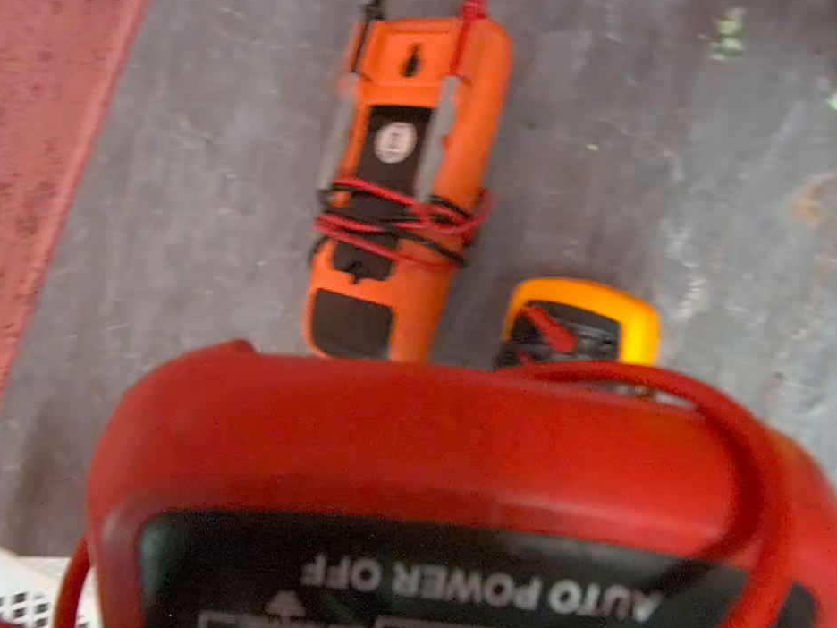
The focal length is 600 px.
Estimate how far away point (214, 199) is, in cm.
41.7
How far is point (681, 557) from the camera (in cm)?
6.3
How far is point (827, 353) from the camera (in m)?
0.255
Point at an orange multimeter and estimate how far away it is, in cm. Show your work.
Location: (431, 67)
Endpoints: (323, 153), (482, 180)
Size in pixels = √((482 - 323)² + (180 - 153)²) = 161 px
True size ≈ 8.5 cm
Depth = focal length · true size / size in pixels = 600 · 8.5 / 161 = 31.7 cm
